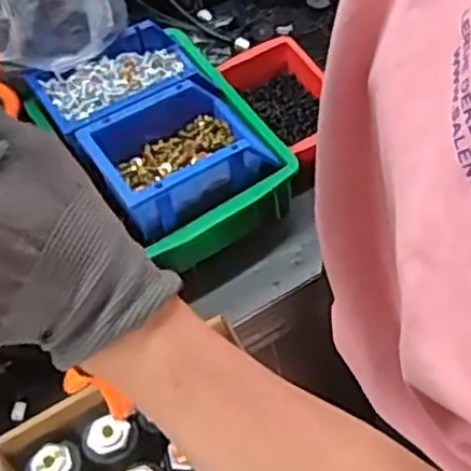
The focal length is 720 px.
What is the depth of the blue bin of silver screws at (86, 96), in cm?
70.4
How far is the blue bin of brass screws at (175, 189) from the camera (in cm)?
65.5
